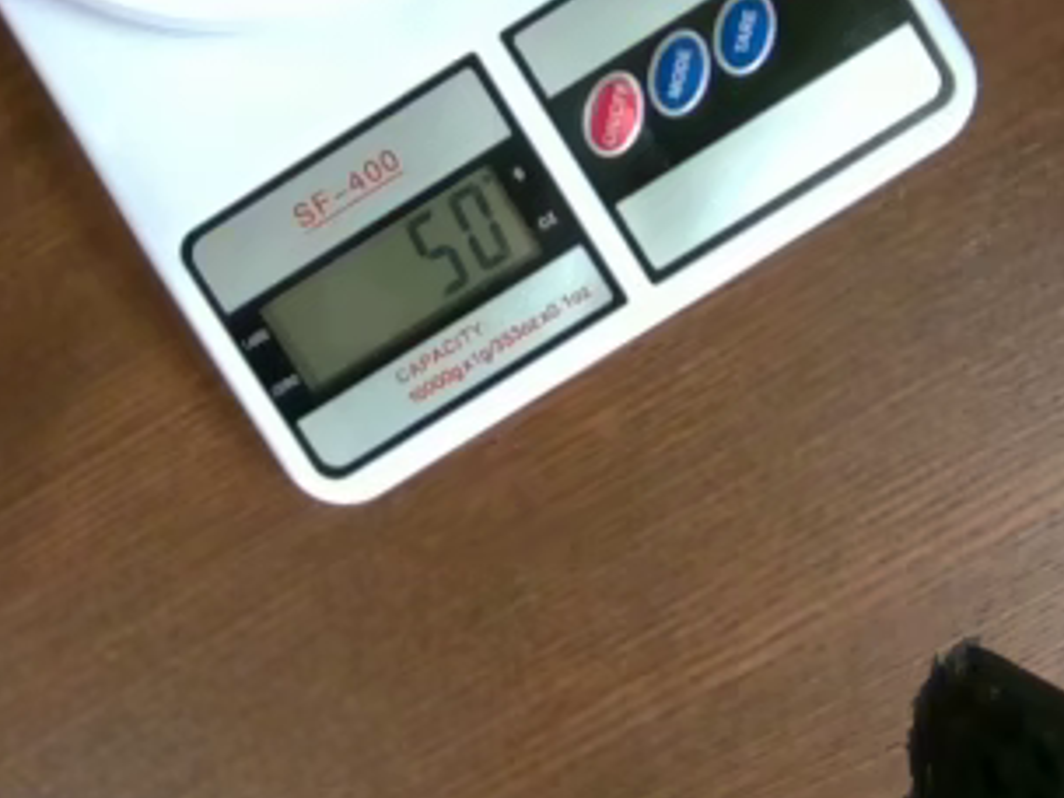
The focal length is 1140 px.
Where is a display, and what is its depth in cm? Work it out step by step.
Location: (460, 243)
Endpoints: (287, 356), (516, 207)
Span in the image = √((516 - 287)² + (356 - 207)²) = 273 px
Real span ≈ 5.2 cm
Distance = focal length · real span / span in the image = 1140 · 5.2 / 273 = 21.7 cm
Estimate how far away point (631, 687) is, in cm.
22.8
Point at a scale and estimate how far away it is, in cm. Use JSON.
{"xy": [477, 75], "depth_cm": 21.4}
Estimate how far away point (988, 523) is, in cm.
22.3
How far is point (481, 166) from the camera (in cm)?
21.5
